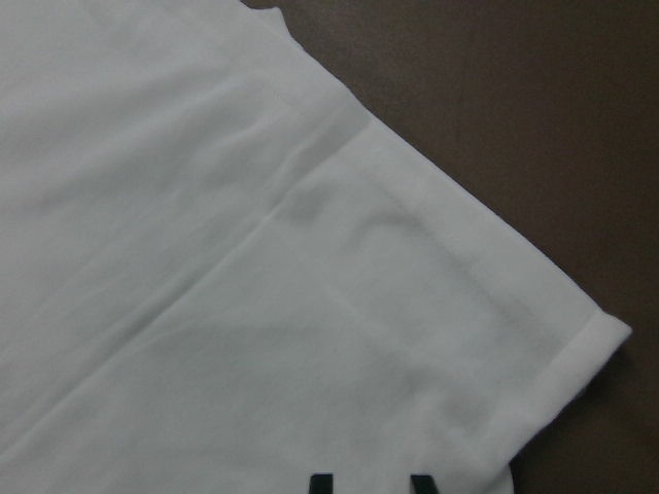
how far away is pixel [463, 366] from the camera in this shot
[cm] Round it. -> The camera is 17 cm from pixel [463, 366].
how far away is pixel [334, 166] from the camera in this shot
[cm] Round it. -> The camera is 20 cm from pixel [334, 166].
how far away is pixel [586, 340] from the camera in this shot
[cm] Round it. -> The camera is 16 cm from pixel [586, 340].
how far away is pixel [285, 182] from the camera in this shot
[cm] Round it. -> The camera is 20 cm from pixel [285, 182].
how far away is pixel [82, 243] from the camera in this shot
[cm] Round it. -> The camera is 22 cm from pixel [82, 243].
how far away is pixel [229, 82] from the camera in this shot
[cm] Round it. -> The camera is 21 cm from pixel [229, 82].
